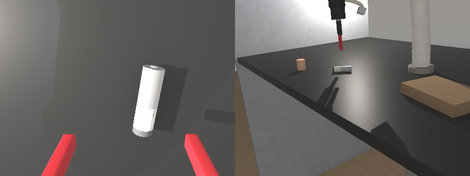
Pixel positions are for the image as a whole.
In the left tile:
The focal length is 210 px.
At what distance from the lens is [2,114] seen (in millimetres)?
218

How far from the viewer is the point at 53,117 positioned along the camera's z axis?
0.220 m

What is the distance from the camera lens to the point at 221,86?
21.0 centimetres

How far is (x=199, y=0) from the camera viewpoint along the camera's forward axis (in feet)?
0.602

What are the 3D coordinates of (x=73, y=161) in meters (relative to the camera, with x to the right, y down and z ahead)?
(-0.050, 0.084, 0.238)

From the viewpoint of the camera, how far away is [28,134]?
0.226 meters

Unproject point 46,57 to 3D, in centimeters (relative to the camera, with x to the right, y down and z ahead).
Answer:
(-6.6, -2.9, 20.0)

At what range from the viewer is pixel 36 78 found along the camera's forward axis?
0.677 feet

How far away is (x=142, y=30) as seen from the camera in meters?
0.192

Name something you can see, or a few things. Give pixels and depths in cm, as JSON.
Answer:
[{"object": "battery", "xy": [148, 100], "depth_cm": 19.2}]

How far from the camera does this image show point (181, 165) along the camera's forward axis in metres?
0.242
